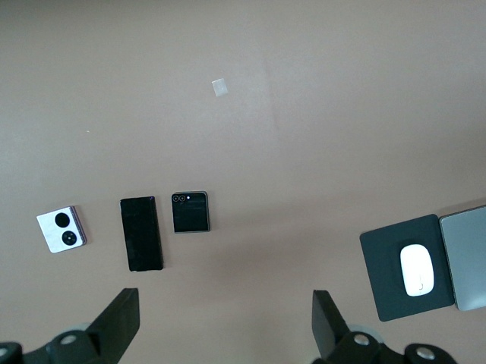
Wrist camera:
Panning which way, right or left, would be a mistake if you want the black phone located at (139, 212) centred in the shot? right
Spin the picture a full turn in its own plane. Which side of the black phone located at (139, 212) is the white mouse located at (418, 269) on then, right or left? right
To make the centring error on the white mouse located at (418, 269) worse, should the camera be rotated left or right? left
